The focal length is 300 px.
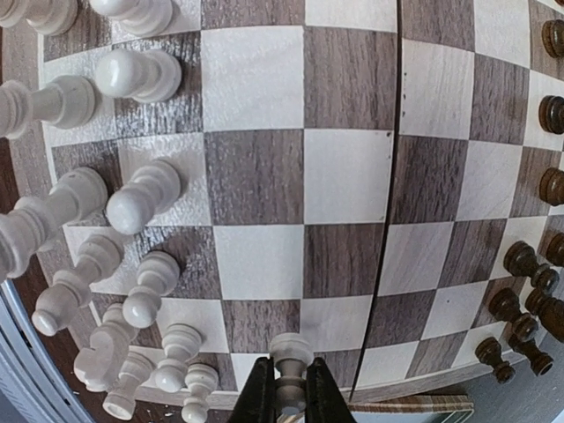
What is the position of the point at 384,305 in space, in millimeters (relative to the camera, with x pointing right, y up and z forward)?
(39, -38, 111)

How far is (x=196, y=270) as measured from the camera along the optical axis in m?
0.102

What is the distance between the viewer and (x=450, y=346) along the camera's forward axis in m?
0.127

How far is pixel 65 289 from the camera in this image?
0.070m

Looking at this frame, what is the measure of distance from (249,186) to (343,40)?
0.171ft

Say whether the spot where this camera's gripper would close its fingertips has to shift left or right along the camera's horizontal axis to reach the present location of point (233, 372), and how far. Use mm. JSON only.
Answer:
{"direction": "left", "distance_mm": 26}

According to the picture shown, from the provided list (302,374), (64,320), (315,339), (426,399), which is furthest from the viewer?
(426,399)

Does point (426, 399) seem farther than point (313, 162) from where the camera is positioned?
Yes

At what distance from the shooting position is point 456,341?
126mm

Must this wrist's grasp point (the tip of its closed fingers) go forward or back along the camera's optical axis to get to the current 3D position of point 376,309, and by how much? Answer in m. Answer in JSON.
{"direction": "forward", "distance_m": 0.020}

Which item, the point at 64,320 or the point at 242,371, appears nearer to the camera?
the point at 64,320

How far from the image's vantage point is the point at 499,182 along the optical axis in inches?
3.74

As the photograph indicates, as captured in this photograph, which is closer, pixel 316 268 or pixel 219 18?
pixel 219 18

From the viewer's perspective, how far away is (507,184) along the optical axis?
9.5 centimetres

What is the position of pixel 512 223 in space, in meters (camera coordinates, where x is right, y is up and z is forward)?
(0.096, -0.006, 0.102)

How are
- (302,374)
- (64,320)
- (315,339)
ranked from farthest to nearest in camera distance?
(315,339), (302,374), (64,320)

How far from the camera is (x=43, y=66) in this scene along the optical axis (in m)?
0.071

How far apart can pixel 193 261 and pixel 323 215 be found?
0.048 metres

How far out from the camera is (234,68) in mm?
78

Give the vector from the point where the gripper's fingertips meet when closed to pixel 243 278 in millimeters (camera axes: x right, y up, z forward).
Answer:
(-17, 30, 11)

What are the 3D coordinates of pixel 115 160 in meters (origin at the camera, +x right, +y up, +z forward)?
(-0.056, 0.016, 0.086)

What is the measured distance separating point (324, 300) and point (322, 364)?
0.095ft

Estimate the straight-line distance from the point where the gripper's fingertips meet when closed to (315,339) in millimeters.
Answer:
26

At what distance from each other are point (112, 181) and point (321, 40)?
7.9 cm

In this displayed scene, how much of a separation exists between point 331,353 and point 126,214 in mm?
102

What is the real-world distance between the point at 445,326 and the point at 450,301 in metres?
0.016

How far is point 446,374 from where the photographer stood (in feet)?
0.450
